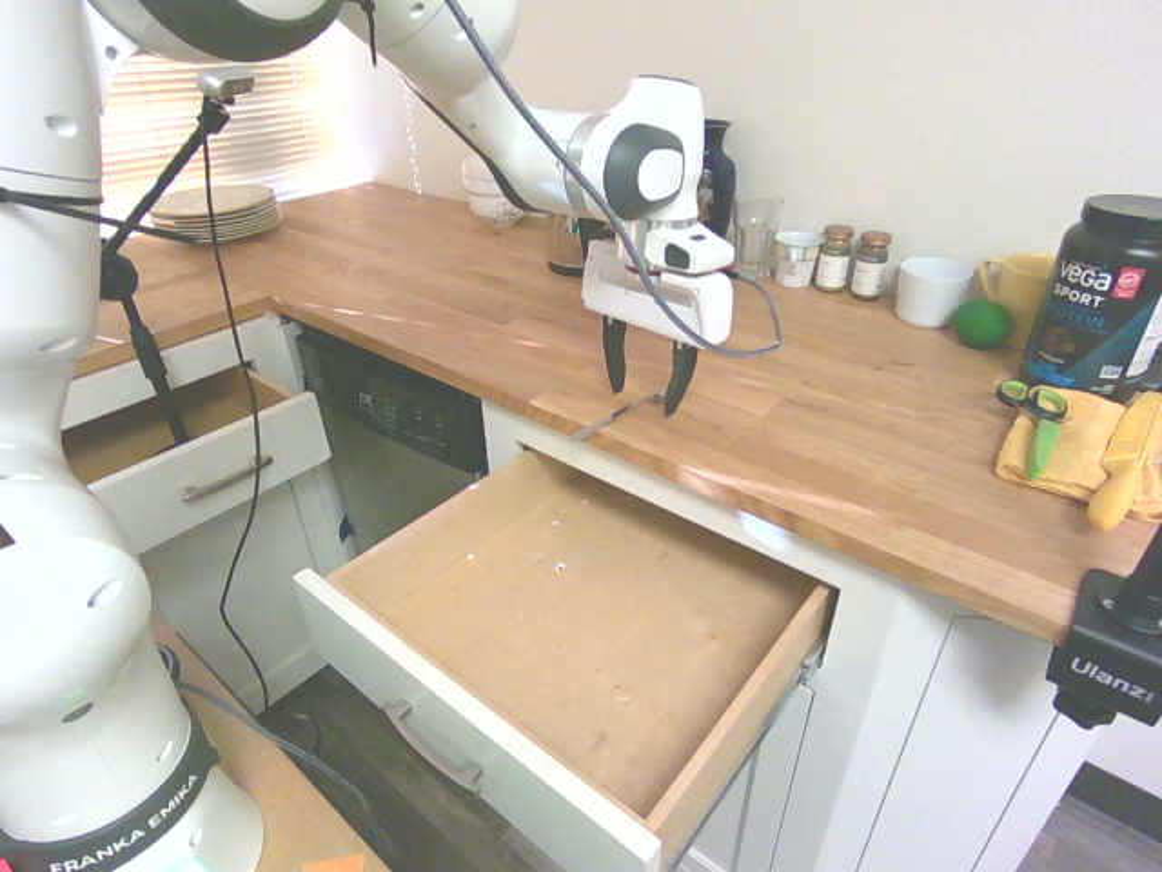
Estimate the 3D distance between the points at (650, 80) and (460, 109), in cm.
19.2
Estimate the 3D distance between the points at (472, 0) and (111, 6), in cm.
19.8
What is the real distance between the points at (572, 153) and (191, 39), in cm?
36.5
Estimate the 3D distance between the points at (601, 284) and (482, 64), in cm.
37.2
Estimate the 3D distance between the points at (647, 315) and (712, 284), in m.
0.10
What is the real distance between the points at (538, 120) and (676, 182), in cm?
14.4
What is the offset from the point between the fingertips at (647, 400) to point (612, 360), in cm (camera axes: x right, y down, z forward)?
-4.1, -4.9, 0.8
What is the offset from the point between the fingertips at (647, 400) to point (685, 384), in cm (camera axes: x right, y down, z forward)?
3.9, -1.6, -5.0
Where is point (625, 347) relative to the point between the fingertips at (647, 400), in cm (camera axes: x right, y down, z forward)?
-2.6, -6.4, 0.1
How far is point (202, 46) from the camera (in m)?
0.33
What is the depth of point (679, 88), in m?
0.67
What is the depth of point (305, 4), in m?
0.32
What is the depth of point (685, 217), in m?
0.72
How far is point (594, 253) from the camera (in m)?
0.82
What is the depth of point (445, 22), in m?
0.44
